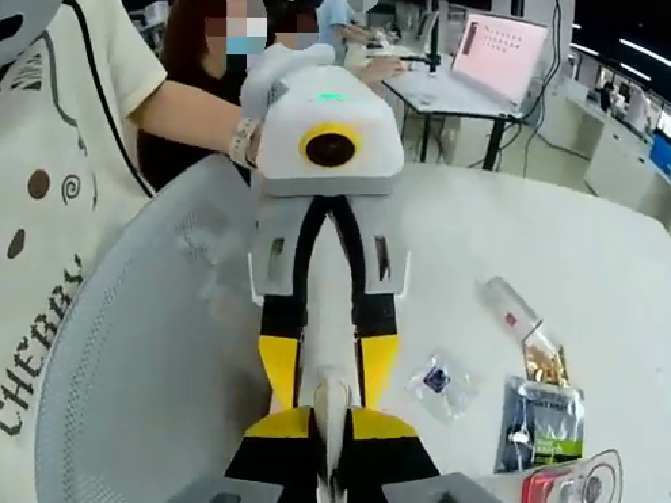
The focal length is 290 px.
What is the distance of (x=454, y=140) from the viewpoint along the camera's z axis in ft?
6.147

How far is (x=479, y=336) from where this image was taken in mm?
285

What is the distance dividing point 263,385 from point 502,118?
650 millimetres

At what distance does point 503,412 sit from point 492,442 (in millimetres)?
34

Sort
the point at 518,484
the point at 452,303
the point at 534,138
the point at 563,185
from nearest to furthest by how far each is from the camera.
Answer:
the point at 518,484, the point at 452,303, the point at 563,185, the point at 534,138

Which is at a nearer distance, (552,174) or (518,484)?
(518,484)

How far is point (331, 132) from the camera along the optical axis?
0.383ft

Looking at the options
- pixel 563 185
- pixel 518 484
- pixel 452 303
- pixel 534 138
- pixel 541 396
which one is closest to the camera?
pixel 518 484

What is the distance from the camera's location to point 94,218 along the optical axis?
0.162 meters

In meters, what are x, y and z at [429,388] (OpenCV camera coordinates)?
(0.093, 0.132, 0.248)

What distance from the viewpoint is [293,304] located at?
0.148 m

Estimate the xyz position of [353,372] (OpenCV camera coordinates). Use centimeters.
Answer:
(1.8, 11.9, 26.6)

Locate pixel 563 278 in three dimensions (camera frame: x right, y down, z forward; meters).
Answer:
(0.352, 0.031, 0.340)

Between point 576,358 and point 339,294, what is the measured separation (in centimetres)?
32.4

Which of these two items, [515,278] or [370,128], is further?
[515,278]

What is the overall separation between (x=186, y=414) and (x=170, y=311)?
0.096 metres

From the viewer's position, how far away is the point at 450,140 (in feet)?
6.277

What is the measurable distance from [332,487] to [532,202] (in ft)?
1.954

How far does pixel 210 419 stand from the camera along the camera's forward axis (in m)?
0.220

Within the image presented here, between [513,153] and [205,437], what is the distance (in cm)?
300.5

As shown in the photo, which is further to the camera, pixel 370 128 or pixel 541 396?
pixel 541 396

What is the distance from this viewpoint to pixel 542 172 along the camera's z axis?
6.831 ft

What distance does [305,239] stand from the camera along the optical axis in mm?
167
